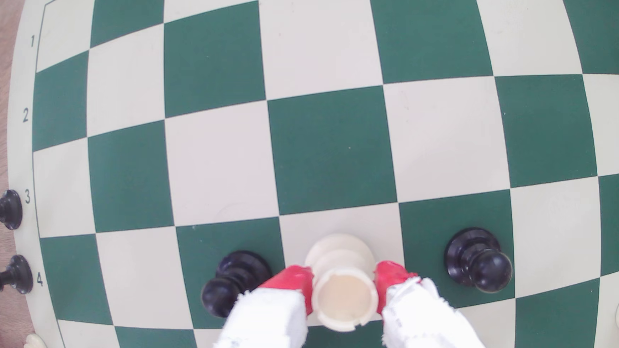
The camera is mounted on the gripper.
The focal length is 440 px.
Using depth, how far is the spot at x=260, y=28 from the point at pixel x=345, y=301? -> approx 9.4 cm
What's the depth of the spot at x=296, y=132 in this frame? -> It's 14.0 cm away.
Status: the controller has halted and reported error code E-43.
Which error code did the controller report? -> E-43
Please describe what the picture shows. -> A gripper with red and white fingertips is positioned around a pale chess piece on a green and white board, with black pieces on either side and others near the left edge.
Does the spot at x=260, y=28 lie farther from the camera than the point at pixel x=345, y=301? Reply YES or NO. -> YES.
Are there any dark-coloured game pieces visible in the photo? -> Yes, there are.
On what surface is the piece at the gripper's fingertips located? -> It is on a green and white chequered chessboard.
